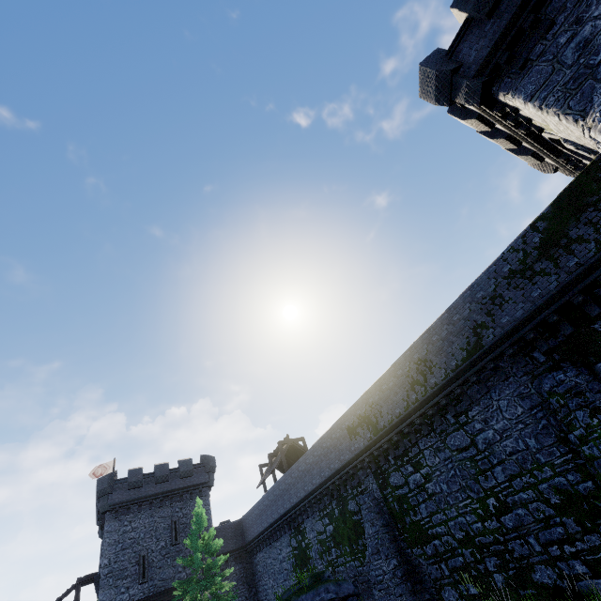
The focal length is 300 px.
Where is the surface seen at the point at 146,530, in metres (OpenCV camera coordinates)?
(-15.14, 22.64, 29.62)

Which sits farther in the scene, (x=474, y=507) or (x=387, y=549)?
(x=387, y=549)

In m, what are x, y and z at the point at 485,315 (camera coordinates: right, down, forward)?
(8.00, 0.67, 13.03)

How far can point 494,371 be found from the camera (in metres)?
12.9

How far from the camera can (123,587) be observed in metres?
26.3

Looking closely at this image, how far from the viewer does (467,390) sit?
14.0 metres

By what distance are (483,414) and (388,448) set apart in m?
6.21

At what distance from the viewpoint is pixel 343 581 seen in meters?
17.3

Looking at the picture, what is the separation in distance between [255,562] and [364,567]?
19.6 meters

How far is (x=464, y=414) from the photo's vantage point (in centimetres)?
1400

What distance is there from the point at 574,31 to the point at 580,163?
823cm

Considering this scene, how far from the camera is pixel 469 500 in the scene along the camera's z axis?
1355cm

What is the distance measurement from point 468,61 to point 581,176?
585 centimetres

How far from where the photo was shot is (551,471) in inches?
436

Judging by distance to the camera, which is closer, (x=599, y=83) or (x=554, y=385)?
(x=599, y=83)

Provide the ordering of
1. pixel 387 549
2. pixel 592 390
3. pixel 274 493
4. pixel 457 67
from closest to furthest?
pixel 592 390 < pixel 457 67 < pixel 387 549 < pixel 274 493

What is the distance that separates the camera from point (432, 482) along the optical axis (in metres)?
15.1

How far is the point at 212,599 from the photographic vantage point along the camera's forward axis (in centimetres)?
2258

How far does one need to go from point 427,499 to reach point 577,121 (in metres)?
16.8

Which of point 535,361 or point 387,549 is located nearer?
point 535,361

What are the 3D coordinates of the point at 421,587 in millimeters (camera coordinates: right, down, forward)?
(6064, 14417, 15102)

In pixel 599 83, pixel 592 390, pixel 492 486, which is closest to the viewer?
pixel 599 83

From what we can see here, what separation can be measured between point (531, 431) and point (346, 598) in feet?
46.1
